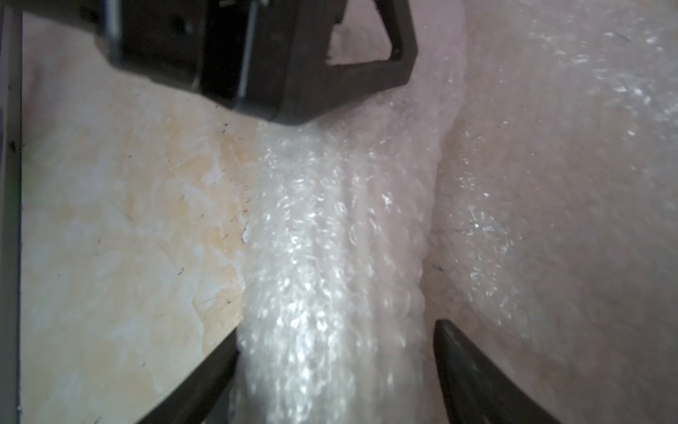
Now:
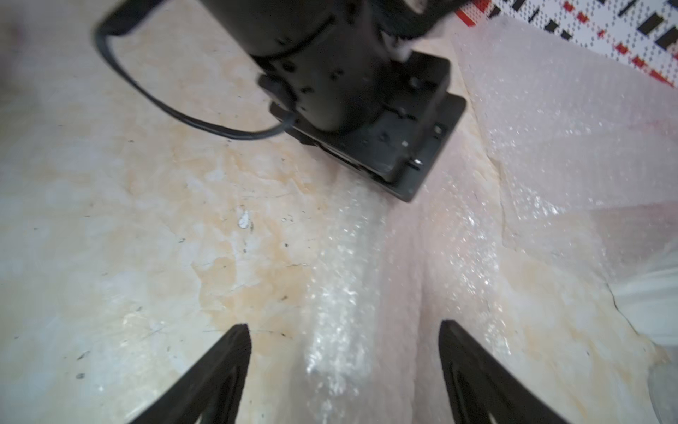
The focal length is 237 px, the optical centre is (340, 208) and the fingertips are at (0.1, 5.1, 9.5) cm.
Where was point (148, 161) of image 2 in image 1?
[145, 176]
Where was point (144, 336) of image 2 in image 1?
[149, 400]
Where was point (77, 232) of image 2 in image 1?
[88, 275]
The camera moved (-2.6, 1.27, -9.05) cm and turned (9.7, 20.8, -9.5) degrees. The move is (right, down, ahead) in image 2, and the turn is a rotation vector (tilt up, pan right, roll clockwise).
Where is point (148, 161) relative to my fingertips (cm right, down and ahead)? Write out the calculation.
In image 1: (145, 176)
Lens distortion: small
With the camera's turn undone = (145, 176) rotated by (-9.7, -20.8, 9.5) degrees = (-52, 153)
Shift in x = -52 − 148 = -200 px
Pixels from centre = -52 − 340 = -392 px
Depth = (focal length × move right − pixels from centre × move ahead) ÷ shift = (237 × (-2.6) − (-392) × (-9.05)) ÷ (-200) = (-616.2 − 3547.6) ÷ (-200) = -4163.8 ÷ (-200) = 20.8 cm
Right of the camera ≈ -16.9 cm
Down from the camera ≈ -3.9 cm
Offset = (right, down, depth) − fingertips = (-16.9, -3.9, 20.8) − (0.1, 5.1, 9.5) = (-17.0, -9.0, 11.3) cm
Between the fingers? no
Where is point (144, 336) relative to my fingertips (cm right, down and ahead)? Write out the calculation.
In image 1: (149, 400)
Lens distortion: small
With the camera's turn undone = (149, 400) rotated by (-9.7, -20.8, 9.5) degrees = (-245, 578)
Shift in x = -245 − 144 = -389 px
Pixels from centre = -245 − 340 = -585 px
Depth = (focal length × move right − pixels from centre × move ahead) ÷ shift = (237 × (-2.6) − (-585) × (-9.05)) ÷ (-389) = (-616.2 − 5294.25) ÷ (-389) = -5910.45 ÷ (-389) = 15.2 cm
Right of the camera ≈ -12.6 cm
Down from the camera ≈ 7.7 cm
Offset = (right, down, depth) − fingertips = (-12.6, 7.7, 15.2) − (0.1, 5.1, 9.5) = (-12.7, 2.6, 5.7) cm
Between the fingers? no
